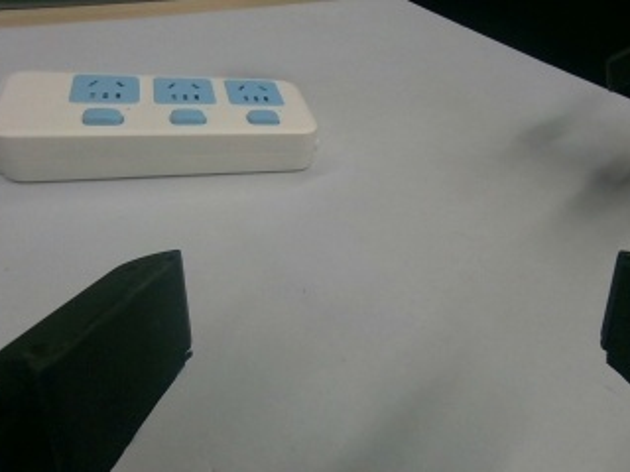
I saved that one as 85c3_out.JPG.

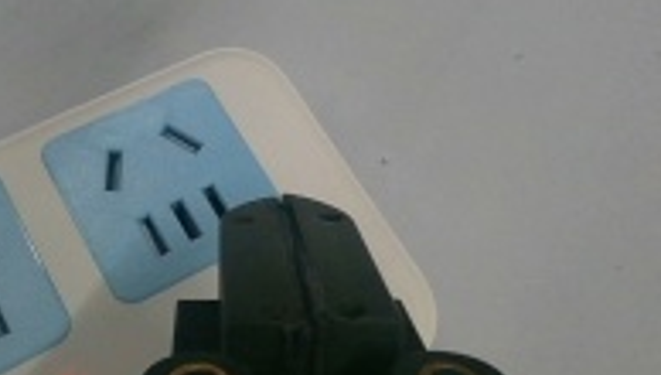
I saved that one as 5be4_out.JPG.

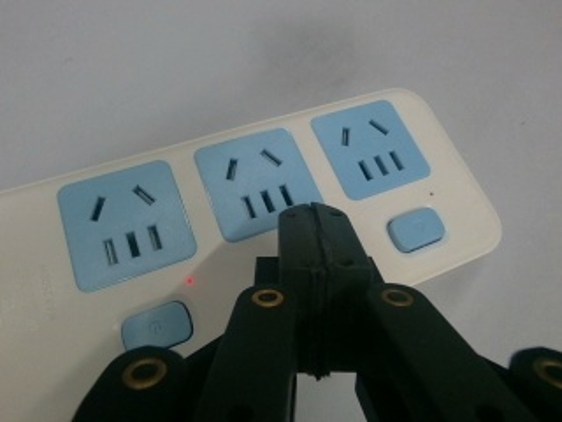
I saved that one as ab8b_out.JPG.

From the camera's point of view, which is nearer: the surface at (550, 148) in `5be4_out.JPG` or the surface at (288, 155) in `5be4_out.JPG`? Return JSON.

{"estimate": "surface at (288, 155) in `5be4_out.JPG`"}

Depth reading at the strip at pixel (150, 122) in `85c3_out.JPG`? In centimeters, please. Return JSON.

{"estimate_cm": 23.7}

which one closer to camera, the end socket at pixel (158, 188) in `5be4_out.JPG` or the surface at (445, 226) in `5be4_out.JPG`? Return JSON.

{"estimate": "end socket at pixel (158, 188) in `5be4_out.JPG`"}

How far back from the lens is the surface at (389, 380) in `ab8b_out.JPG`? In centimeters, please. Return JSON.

{"estimate_cm": 6.4}

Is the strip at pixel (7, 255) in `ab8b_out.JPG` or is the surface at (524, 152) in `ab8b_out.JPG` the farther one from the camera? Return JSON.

{"estimate": "surface at (524, 152) in `ab8b_out.JPG`"}

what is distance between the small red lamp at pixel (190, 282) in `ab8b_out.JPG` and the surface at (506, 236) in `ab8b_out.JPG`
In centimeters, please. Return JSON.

{"estimate_cm": 13.3}

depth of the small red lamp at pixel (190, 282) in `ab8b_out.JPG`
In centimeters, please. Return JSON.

{"estimate_cm": 10.7}

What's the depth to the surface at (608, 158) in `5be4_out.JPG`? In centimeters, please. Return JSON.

{"estimate_cm": 18.8}

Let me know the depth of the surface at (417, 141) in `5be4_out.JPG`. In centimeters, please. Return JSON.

{"estimate_cm": 17.9}

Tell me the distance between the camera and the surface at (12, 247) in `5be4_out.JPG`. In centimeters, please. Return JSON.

{"estimate_cm": 11.7}

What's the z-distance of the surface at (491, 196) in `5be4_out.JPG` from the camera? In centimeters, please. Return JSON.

{"estimate_cm": 17.7}

